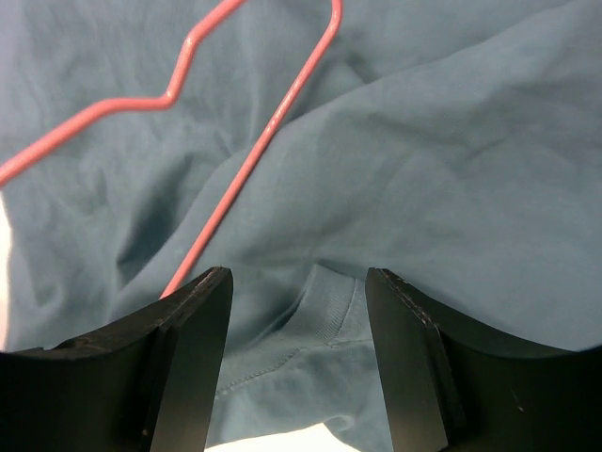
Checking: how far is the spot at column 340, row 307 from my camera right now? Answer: approx. 0.169 m
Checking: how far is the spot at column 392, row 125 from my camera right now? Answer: approx. 0.140 m
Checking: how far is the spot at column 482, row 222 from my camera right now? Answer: approx. 0.152 m
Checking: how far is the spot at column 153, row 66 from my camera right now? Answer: approx. 0.169 m
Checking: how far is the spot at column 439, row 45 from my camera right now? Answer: approx. 0.141 m
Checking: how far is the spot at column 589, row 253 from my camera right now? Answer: approx. 0.142 m
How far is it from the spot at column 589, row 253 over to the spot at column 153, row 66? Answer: approx. 0.200 m
